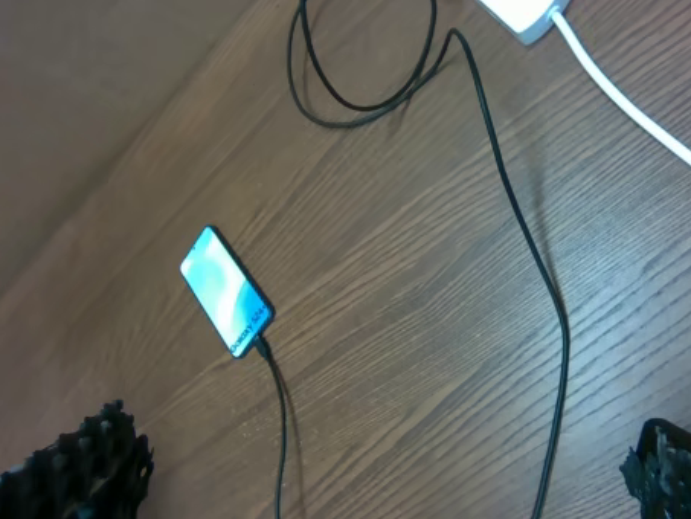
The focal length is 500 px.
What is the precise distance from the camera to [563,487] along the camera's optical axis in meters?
0.355

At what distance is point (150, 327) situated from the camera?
0.675 m

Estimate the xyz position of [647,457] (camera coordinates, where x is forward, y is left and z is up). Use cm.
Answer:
(8.7, -5.7, -3.7)

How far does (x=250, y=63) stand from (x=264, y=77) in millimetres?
36

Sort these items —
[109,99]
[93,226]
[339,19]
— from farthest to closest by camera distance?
[93,226]
[109,99]
[339,19]

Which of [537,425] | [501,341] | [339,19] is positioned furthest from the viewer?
[339,19]

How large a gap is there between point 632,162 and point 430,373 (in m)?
0.237

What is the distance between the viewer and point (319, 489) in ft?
1.588

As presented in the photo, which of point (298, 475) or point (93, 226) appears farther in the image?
point (93, 226)

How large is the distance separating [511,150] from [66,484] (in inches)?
15.98

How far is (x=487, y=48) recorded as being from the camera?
44.1 centimetres

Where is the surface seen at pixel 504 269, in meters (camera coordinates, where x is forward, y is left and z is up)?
(0.404, -0.134, -0.008)

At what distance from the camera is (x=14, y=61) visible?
24.12 inches

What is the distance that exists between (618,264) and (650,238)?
0.095ft

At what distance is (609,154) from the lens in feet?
1.201

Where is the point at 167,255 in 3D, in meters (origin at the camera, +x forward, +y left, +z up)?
(0.677, 0.232, 0.005)

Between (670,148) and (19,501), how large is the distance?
0.407 meters

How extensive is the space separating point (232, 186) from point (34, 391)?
0.505 m

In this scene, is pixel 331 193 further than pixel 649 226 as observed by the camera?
Yes

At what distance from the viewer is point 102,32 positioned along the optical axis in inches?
24.37

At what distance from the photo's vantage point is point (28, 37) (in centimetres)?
59.4

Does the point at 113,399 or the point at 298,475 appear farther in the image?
the point at 113,399

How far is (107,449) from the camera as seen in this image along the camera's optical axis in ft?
0.277
